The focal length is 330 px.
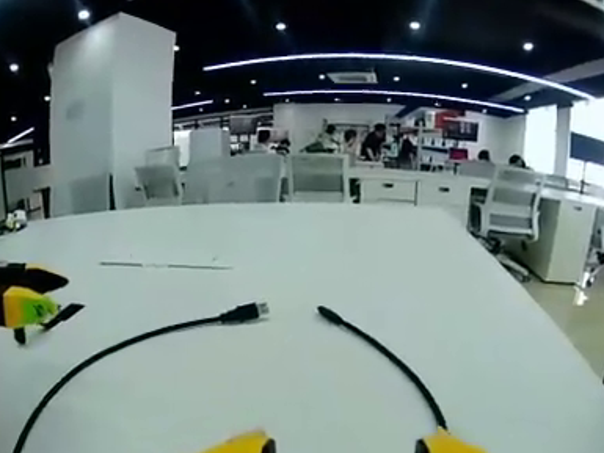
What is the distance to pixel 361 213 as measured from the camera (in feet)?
2.876

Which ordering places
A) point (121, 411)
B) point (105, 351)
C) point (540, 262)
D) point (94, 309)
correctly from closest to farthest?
1. point (121, 411)
2. point (105, 351)
3. point (94, 309)
4. point (540, 262)

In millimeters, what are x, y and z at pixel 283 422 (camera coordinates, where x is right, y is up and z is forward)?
(-16, -133, 197)

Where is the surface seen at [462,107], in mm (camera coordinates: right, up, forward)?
(2833, 2309, 5279)

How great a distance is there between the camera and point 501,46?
3601 millimetres

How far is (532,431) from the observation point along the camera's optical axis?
15.4 centimetres

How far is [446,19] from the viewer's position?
3251 millimetres

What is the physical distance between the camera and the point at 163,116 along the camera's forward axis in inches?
128.27

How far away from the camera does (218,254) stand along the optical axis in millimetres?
567

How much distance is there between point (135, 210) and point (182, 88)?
219.36 inches

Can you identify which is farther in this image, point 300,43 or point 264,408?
point 300,43

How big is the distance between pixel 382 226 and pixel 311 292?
37.3 centimetres

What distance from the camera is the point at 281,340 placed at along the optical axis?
0.984ft

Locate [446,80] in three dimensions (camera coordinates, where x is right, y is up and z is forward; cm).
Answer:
(255.0, 282.4, 528.5)

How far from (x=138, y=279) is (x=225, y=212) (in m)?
0.492

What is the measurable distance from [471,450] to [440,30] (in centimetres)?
484.4

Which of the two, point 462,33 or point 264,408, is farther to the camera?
point 462,33

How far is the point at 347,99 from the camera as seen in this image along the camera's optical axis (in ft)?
18.270

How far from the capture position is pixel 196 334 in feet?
1.027

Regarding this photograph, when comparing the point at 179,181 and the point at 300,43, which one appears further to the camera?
the point at 300,43

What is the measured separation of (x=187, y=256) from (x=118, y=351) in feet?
0.965

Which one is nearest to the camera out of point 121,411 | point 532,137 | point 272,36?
point 121,411

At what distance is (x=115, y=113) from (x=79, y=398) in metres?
3.003
